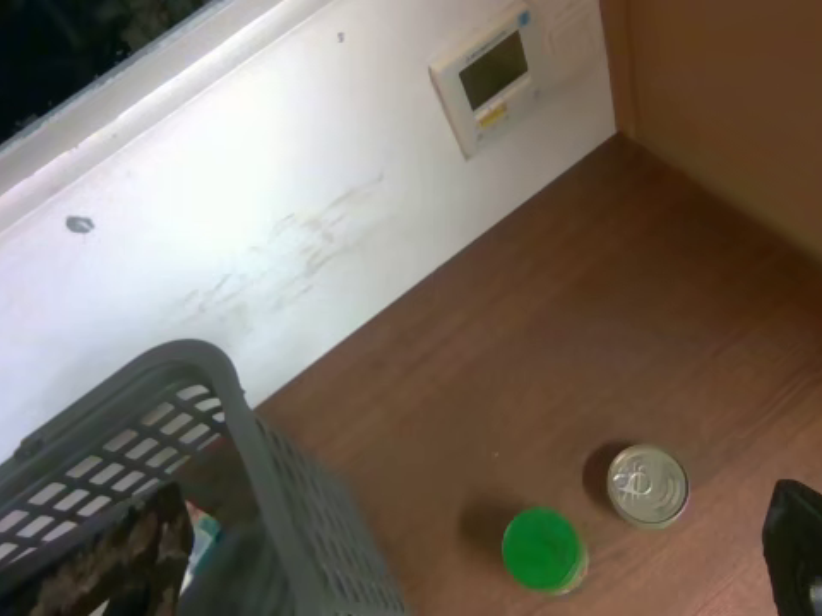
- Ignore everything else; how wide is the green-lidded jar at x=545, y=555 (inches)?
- About 3.1 inches
